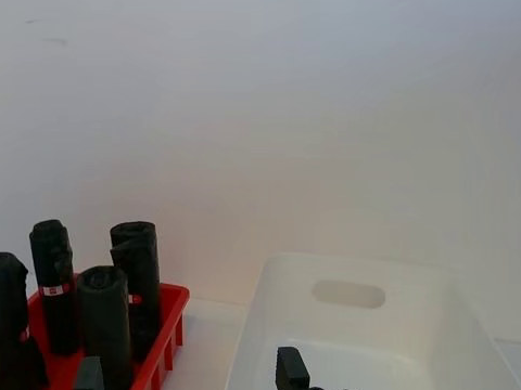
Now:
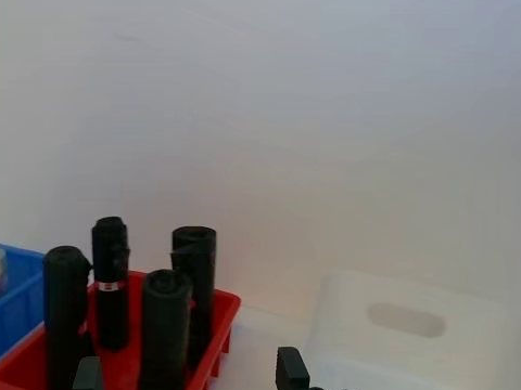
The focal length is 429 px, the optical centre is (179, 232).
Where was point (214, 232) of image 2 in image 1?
[152, 225]
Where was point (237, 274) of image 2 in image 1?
[187, 267]
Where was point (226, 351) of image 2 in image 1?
[180, 344]
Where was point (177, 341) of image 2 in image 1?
[118, 337]
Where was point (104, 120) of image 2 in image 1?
[40, 124]
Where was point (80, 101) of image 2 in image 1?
[13, 106]
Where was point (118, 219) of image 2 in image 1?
[57, 222]
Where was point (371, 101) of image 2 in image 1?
[296, 86]
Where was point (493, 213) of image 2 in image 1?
[418, 185]
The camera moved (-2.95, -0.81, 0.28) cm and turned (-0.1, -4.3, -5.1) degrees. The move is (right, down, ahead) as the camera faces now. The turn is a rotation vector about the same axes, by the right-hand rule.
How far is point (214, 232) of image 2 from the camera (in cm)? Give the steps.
Match in image 1: (152, 225)
Lens distortion: small
With the camera's turn undone = (152, 225) rotated by (0.1, 4.3, 5.1) degrees = (185, 223)
Disparity in x = 185 - 214 = -29 px
Pixels from centre = 185 - 179 = 6 px
Depth = (focal length × move right - pixels from centre × move ahead) / disparity = (429 × (-2.95) - 6 × 0.28) / (-29) = (-1265.55 - 1.68) / (-29) = -1267.23 / (-29) = 43.7 cm
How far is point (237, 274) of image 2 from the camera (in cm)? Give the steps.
Match in image 1: (187, 267)
Lens distortion: small
With the camera's turn undone = (187, 267) rotated by (0.1, 4.3, 5.1) degrees = (216, 268)
Disparity in x = 216 - 237 = -21 px
Pixels from centre = 216 - 179 = 37 px
Depth = (focal length × move right - pixels from centre × move ahead) / disparity = (429 × (-2.95) - 37 × 0.28) / (-21) = (-1265.55 - 10.36) / (-21) = -1275.91 / (-21) = 60.8 cm
